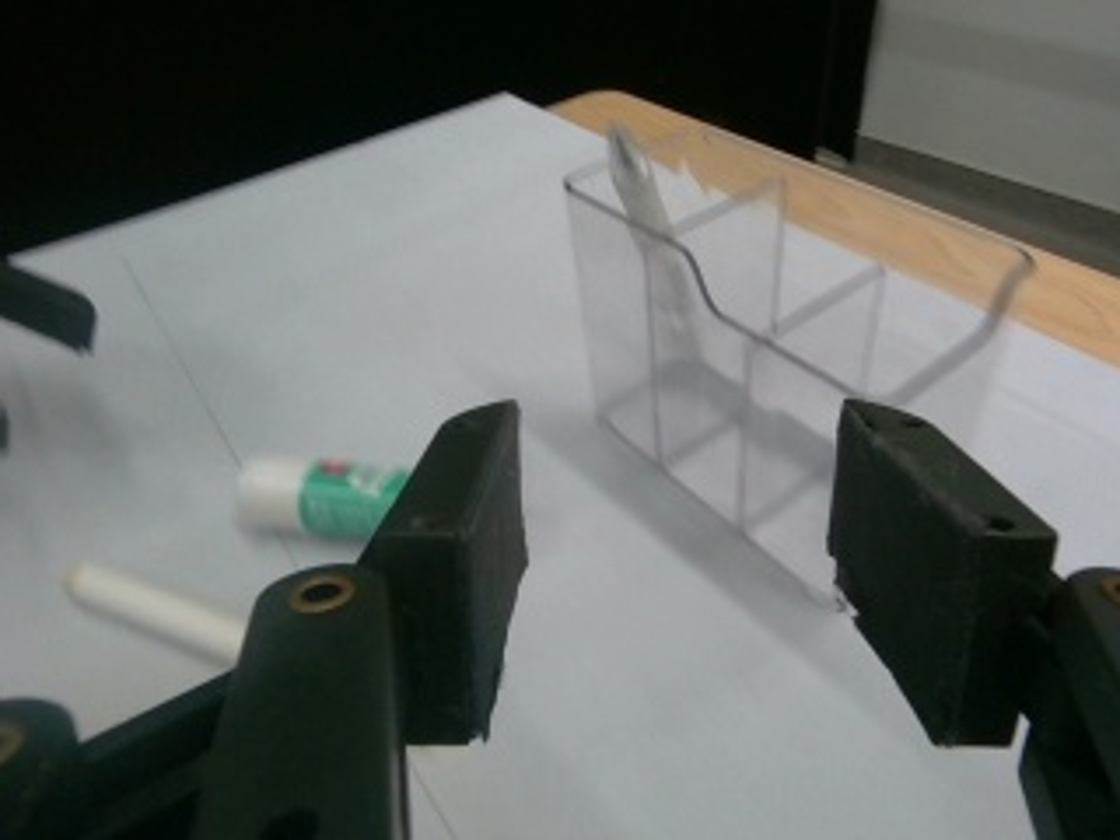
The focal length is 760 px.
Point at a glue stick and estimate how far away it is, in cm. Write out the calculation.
Position in the image: (327, 498)
Opposite edges: (323, 460), (323, 537)
Apparent size = 537 - 460 = 77 px
True size ≈ 2.6 cm
Distance from the camera = focal length · true size / apparent size = 760 · 2.6 / 77 = 25.7 cm
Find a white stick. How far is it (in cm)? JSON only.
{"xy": [103, 589], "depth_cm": 25.1}
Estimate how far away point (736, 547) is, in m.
0.256
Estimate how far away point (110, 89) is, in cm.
82.1
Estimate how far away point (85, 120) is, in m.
0.820
